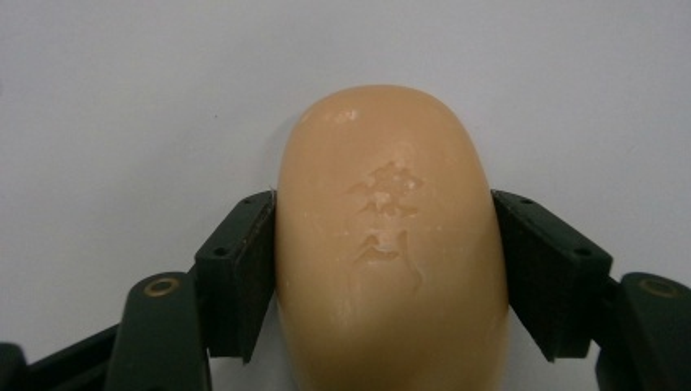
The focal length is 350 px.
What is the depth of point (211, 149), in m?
0.116
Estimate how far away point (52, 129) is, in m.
0.120
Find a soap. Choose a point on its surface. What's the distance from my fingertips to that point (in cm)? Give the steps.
Where the fingertips would meet: pixel (377, 215), depth ≈ 11.2 cm
Soap: pixel (391, 279), depth ≈ 7.0 cm
Ahead = object depth − fingertip depth = 7.0 − 11.2 = -4.2 cm
Right of the fingertips ≈ -0.1 cm
Down from the fingertips ≈ 1.0 cm
Distance = √(ahead² + right² + down²) = √((-4.2)² + (-0.1)² + 1.0²) = 4.3 cm
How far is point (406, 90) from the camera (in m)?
0.092
